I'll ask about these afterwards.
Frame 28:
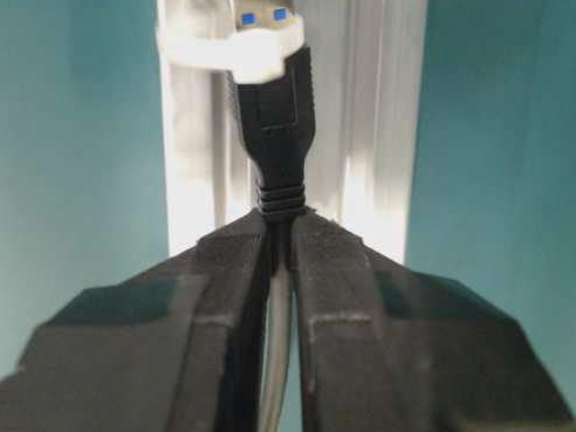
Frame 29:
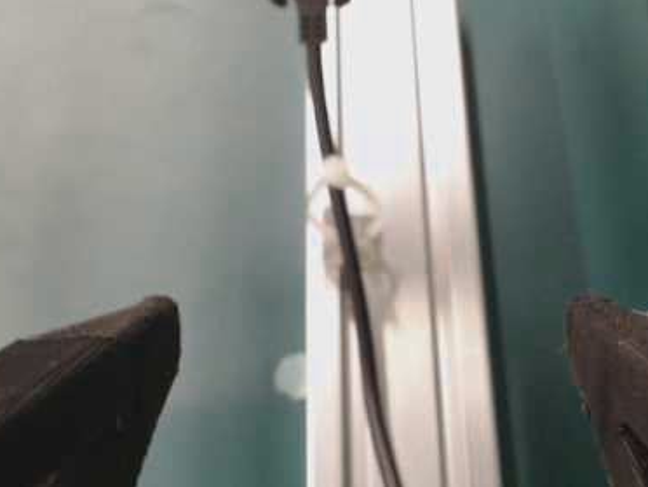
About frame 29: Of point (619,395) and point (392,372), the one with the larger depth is point (392,372).
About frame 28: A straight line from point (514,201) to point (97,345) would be 174 mm long.
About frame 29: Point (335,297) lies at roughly 381 mm from the camera.
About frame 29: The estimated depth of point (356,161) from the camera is 418 mm.
